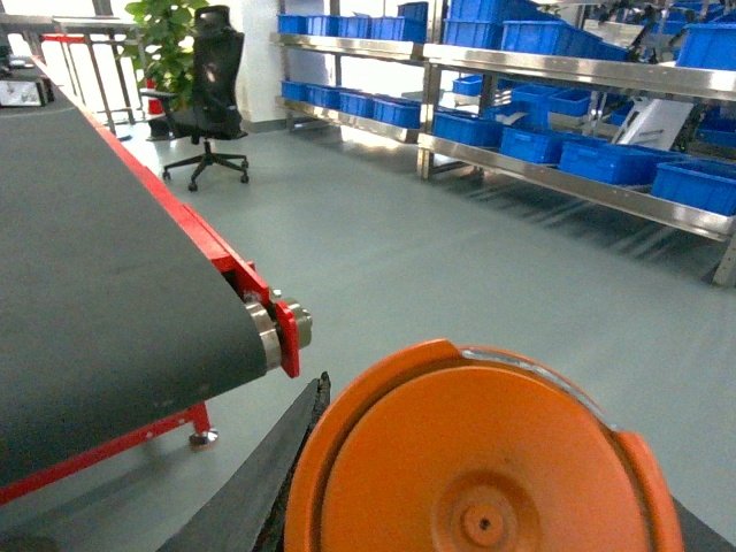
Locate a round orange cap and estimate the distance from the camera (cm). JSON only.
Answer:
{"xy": [470, 461], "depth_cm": 6.4}

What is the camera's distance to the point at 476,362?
7.6 cm

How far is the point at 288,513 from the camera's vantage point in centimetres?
6.4

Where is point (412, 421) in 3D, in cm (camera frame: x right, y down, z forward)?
(0.5, 1.9, 6.5)

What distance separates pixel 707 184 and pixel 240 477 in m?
2.582

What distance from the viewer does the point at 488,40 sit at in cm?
264.5

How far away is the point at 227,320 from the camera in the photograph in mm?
510

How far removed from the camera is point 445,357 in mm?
76

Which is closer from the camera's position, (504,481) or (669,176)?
(504,481)

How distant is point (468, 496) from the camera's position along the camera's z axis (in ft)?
0.212

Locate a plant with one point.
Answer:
(161, 35)

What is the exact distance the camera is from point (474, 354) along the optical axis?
0.078 m

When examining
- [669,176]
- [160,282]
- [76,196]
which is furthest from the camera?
[669,176]

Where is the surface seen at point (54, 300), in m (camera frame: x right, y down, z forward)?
(-0.366, 0.016, 0.522)

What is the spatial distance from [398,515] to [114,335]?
49.3cm

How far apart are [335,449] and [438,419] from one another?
16 mm

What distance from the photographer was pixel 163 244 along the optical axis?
651 mm

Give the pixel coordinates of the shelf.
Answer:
(553,71)

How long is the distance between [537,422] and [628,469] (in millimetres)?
14

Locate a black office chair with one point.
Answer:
(209, 98)

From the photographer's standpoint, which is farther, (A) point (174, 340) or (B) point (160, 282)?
(B) point (160, 282)
